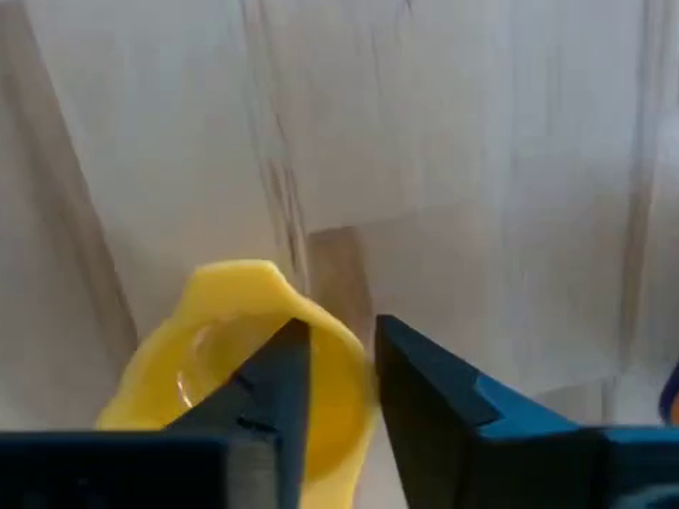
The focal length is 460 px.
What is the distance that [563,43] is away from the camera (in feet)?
0.349

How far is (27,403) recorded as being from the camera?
0.111m

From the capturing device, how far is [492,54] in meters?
0.104

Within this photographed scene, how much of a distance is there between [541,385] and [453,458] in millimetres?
88

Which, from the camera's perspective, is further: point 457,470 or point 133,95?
point 133,95

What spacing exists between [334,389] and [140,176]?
6.5 centimetres

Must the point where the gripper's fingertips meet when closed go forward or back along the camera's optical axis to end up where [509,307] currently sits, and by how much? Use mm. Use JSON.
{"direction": "forward", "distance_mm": 19}

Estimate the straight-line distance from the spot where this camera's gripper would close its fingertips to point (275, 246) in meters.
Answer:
0.027

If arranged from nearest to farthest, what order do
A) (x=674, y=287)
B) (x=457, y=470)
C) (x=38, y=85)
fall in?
(x=457, y=470)
(x=38, y=85)
(x=674, y=287)

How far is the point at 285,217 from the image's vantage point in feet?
0.353

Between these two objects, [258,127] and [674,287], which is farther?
[674,287]

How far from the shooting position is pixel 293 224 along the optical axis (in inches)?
4.27

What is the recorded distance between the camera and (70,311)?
10.5 centimetres

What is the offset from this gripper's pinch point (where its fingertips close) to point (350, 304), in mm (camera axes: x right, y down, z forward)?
(1, -6, 9)

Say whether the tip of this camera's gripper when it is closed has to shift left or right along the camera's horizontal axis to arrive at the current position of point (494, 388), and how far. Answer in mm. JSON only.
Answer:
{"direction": "right", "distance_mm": 22}

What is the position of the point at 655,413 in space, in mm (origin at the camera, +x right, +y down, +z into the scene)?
(101, 51, 154)

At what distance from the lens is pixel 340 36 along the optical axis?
0.316ft

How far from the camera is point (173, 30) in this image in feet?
0.294

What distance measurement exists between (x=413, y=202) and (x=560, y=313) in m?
0.056

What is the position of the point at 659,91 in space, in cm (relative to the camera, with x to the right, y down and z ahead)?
(7.6, -3.9, 11.5)

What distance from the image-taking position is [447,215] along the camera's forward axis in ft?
0.379

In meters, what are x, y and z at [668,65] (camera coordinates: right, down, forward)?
(0.077, -0.044, 0.113)

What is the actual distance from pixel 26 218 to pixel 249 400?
72 mm

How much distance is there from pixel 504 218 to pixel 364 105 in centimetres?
4.6

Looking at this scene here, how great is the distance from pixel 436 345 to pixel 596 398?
89 mm

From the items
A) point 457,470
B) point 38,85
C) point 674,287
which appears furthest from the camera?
point 674,287

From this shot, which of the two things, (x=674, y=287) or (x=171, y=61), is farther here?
(x=674, y=287)
